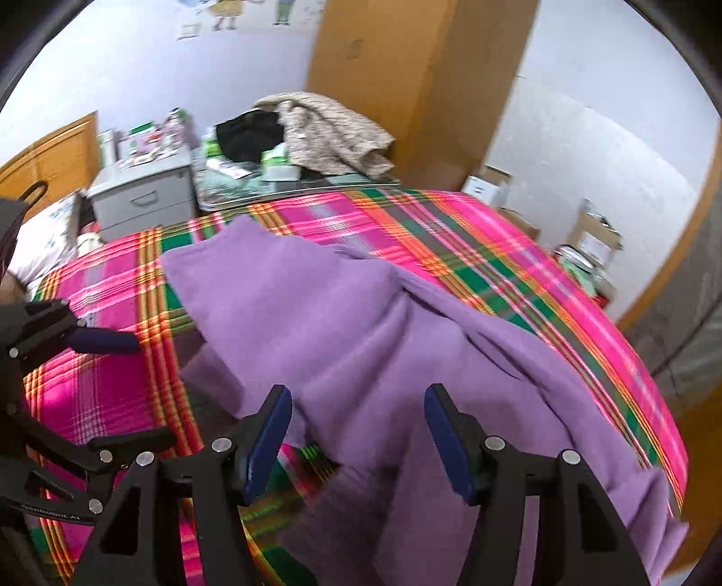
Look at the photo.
Question: Am I right that the point at (176, 207) is closer to the camera than the point at (508, 378), or not? Return a boolean.
Answer: false

Question: At what distance from the camera does the point at (488, 118) appear? Tell me briefly.
Answer: Close to 87.6 cm.

Question: Measure how far the point at (488, 118) and the point at (357, 235) are from each other. Tell me briefly.
Answer: 111.4 cm

Question: Kindly provide the distance between the point at (250, 283) and the point at (173, 203). Tell me briefly.
Answer: Around 89.5 cm.

